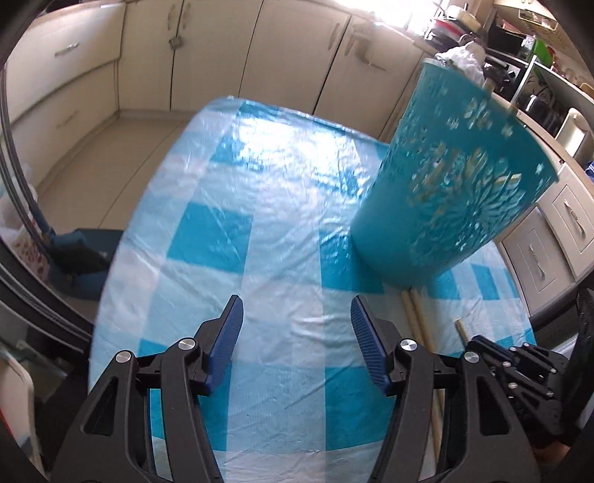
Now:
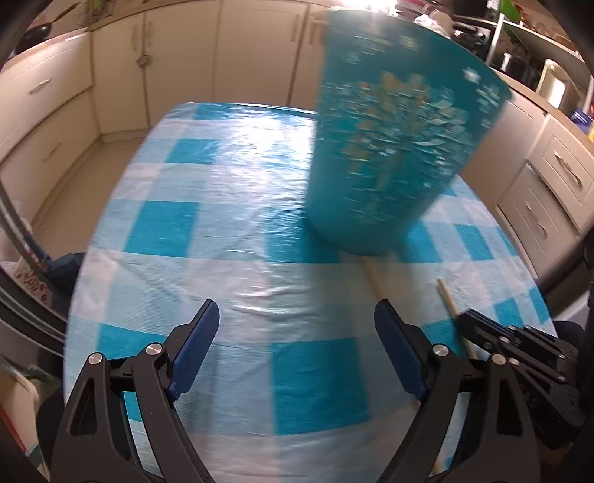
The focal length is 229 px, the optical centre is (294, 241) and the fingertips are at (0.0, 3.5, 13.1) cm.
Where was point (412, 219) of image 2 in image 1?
[452, 263]
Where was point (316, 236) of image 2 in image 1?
[364, 265]
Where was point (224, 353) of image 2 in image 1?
[282, 377]
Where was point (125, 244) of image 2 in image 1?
[169, 250]
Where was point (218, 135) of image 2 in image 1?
[265, 140]
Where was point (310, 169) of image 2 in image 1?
[364, 198]
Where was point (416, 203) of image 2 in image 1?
[463, 255]
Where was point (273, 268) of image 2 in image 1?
[328, 295]
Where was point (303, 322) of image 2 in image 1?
[352, 349]
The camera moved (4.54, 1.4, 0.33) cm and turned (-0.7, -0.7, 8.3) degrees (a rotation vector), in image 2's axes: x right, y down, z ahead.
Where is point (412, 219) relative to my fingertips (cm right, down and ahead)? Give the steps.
In image 1: (452, 263)
Lens distortion: too large to triangulate
Estimated depth ≈ 14.4 cm
Right of the camera ≈ 8.2 cm
Down from the camera ≈ -1.5 cm
Offset = (right, down, depth) − fingertips = (8.2, -1.5, 14.4) − (0.0, 3.5, 13.1) = (8.2, -5.0, 1.3) cm
Between the fingers? no
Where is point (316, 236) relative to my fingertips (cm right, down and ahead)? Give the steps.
In image 1: (364, 265)
Lens distortion: small
With the camera's turn undone = (364, 265) rotated by (0.7, 0.7, -8.3) degrees = (370, 252)
Parallax in x = 370 − 316 = 54 px
Pixels from centre = 370 − 294 = 76 px
Depth = (focal length × move right − pixels from centre × move ahead) ÷ parallax = (229 × 4.54 − 76 × 0.33) ÷ 54 = (1039.66 − 25.08) ÷ 54 = 1014.58 ÷ 54 = 18.8 cm
Right of the camera = (x − centre x) × depth ÷ focal length = (316 − 294) × 18.8 ÷ 229 = 1.8 cm
Down from the camera = (y − centre y) × depth ÷ focal length = (236 − 241) × 18.8 ÷ 229 = -0.4 cm
Offset = (right, down, depth) − fingertips = (1.8, -0.4, 18.8) − (0.0, 3.5, 13.1) = (1.8, -3.9, 5.7) cm
Between the fingers? no
